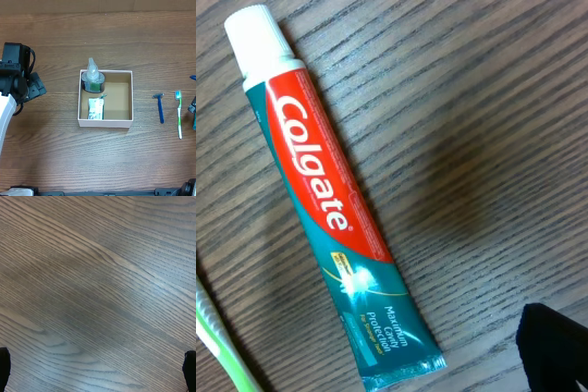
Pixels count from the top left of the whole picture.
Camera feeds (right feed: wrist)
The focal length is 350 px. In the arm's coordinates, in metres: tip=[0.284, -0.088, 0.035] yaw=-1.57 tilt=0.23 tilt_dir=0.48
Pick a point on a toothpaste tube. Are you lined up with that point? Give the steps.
Toothpaste tube: at (332, 207)
Spot straight below the gripper: (354, 275)
Gap right in the picture ≈ -0.007 m
Gap up in the picture ≈ 0.025 m
Picture right, in the arm's axes = (cos(yaw), sin(yaw)) = (cos(-1.57), sin(-1.57)) = (0.001, -1.000)
Picture up, in the arm's axes = (-sin(yaw), cos(yaw)) = (1.000, 0.001)
Move = gap right × picture right + gap up × picture up = -0.007 × (0.001, -1.000) + 0.025 × (1.000, 0.001) = (0.025, 0.007) m
Goal = tip + move = (0.284, -0.088) + (0.025, 0.007) = (0.309, -0.081) m
Length of the move = √(0.025² + 0.007²) = 0.026 m
Lined up (within 0.02 m)? 0.026 ≥ 0.02, so no
